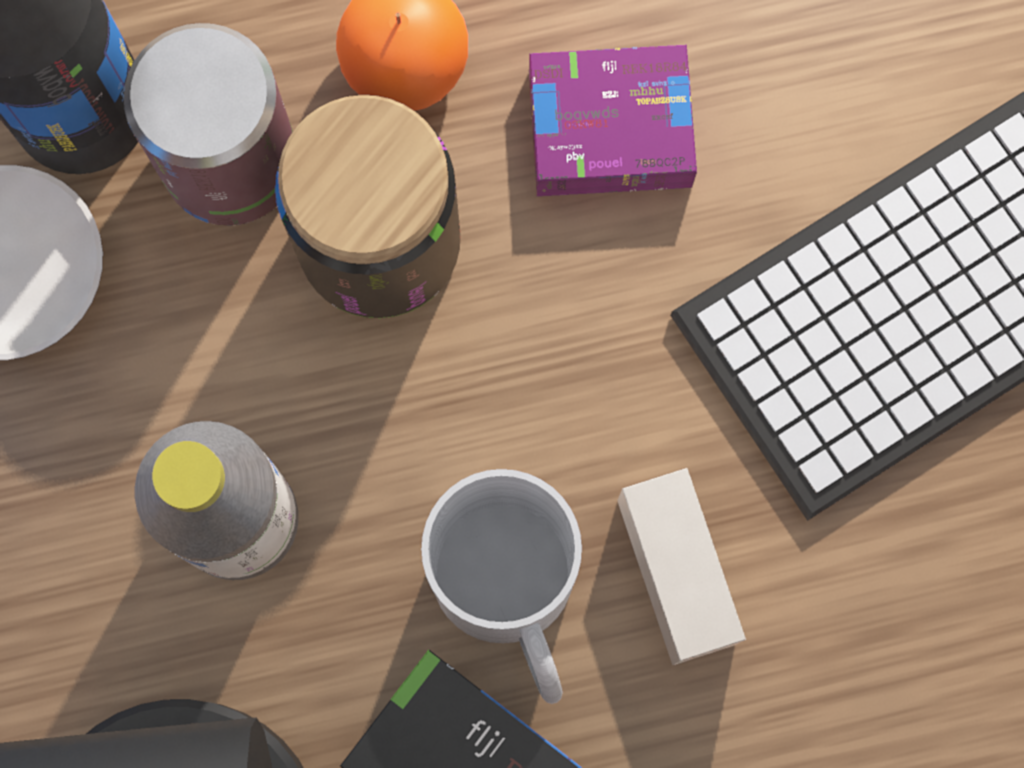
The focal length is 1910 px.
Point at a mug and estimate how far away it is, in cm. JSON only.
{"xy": [504, 562], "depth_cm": 98.7}
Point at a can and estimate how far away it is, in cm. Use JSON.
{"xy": [209, 121], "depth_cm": 92.1}
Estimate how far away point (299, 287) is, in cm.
101.9
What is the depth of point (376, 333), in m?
1.014
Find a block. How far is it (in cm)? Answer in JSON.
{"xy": [680, 566], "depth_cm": 94.5}
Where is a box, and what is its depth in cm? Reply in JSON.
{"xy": [612, 120], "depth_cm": 100.6}
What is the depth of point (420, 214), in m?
0.903
